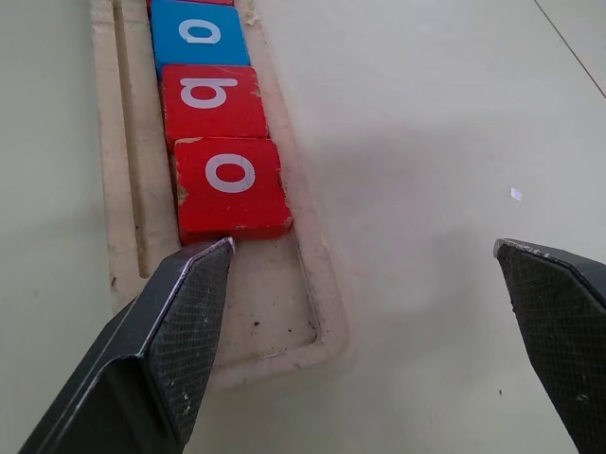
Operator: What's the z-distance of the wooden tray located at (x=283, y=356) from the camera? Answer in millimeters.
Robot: 97
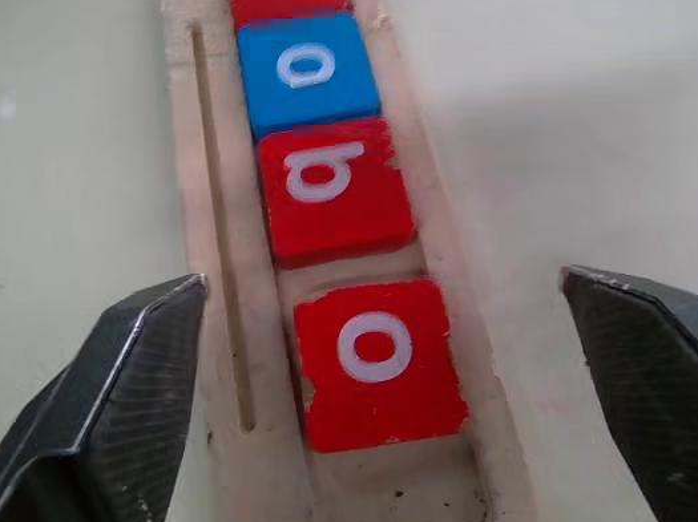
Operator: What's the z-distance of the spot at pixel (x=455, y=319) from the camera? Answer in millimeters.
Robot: 109
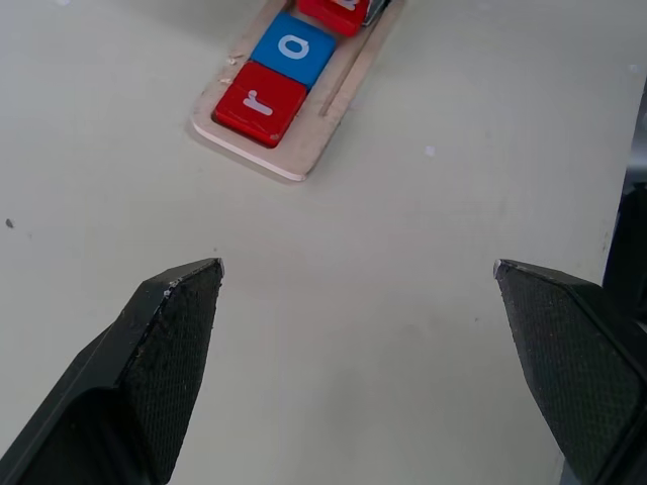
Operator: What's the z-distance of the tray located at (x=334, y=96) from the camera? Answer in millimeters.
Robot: 180
